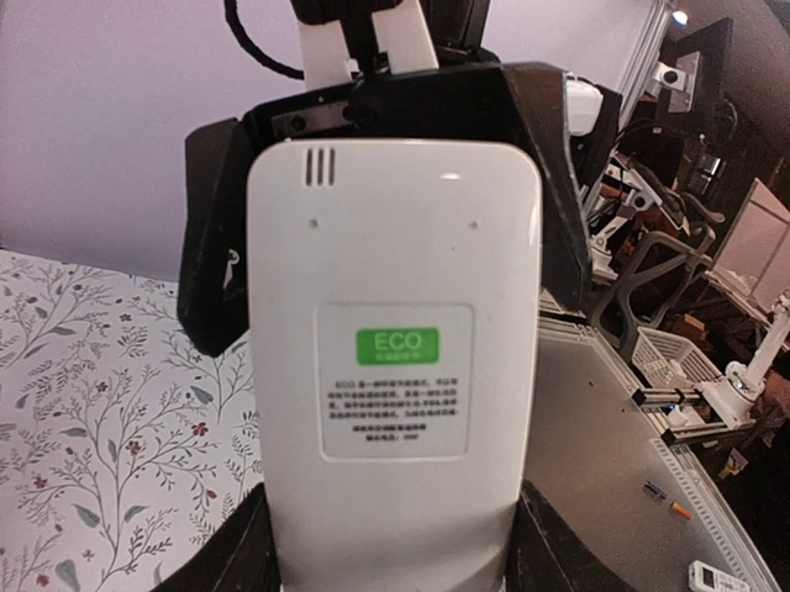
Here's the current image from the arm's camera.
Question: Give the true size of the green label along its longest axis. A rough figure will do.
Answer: 15 mm

